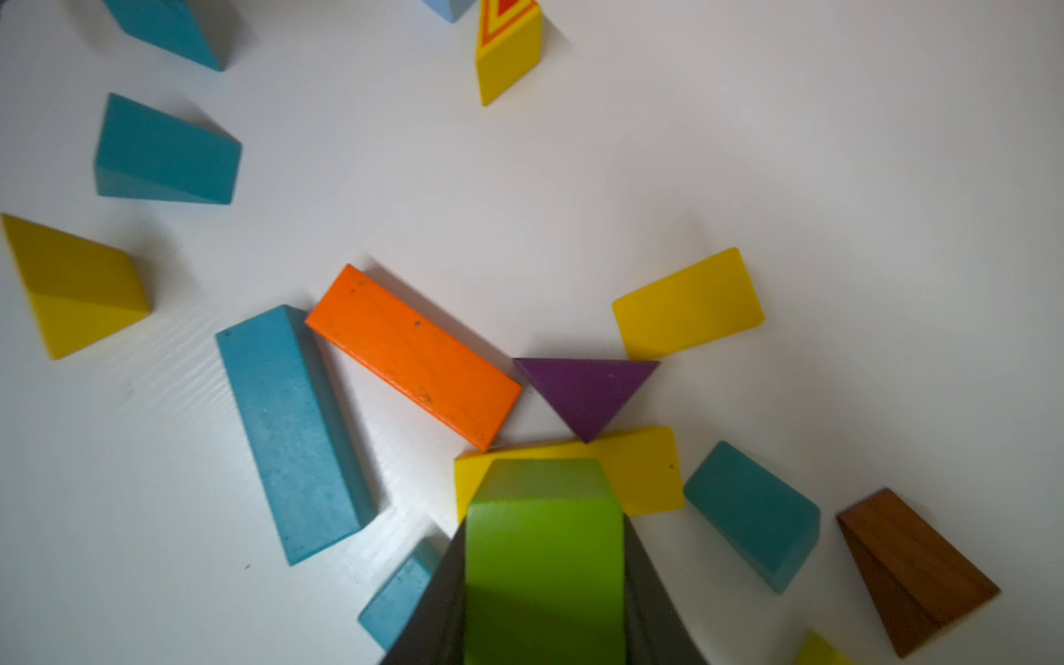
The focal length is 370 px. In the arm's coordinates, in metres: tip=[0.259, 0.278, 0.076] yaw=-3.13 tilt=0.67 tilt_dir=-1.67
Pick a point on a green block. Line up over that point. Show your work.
Green block: pixel (543, 553)
Going straight down, the gripper lands at: (541, 538)
Error right in the picture: about -0.001 m
Error up in the picture: about 0.004 m
Picture right, in the arm's axes = (cos(yaw), sin(yaw)) = (cos(-3.13), sin(-3.13)) = (-1.000, -0.012)
Picture up, in the arm's axes = (-sin(yaw), cos(yaw)) = (0.012, -1.000)
Move = error right * picture right + error up * picture up = -0.001 * (-1.000, -0.012) + 0.004 * (0.012, -1.000) = (0.001, -0.004) m
Goal = tip + move = (0.259, 0.278) + (0.001, -0.004) = (0.260, 0.274) m
Length of the move = sqrt(0.001^2 + (-0.004)^2) = 0.004 m
Lined up already (within 0.02 m)? 0.004 < 0.02, so yes
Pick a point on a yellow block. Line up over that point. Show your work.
Yellow block: pixel (639, 471)
Going straight down, the gripper lands at: (541, 538)
Error right in the picture: about 0.046 m
Error up in the picture: about 0.006 m
Picture right, in the arm's axes = (cos(yaw), sin(yaw)) = (cos(-3.13), sin(-3.13)) = (-1.000, -0.012)
Picture up, in the arm's axes = (-sin(yaw), cos(yaw)) = (0.012, -1.000)
Move = error right * picture right + error up * picture up = 0.046 * (-1.000, -0.012) + 0.006 * (0.012, -1.000) = (-0.046, -0.007) m
Goal = tip + move = (0.259, 0.278) + (-0.046, -0.007) = (0.213, 0.271) m
Length of the move = sqrt((-0.046)^2 + (-0.007)^2) = 0.047 m
Lined up already (within 0.02 m)? 0.047 >= 0.02, so no
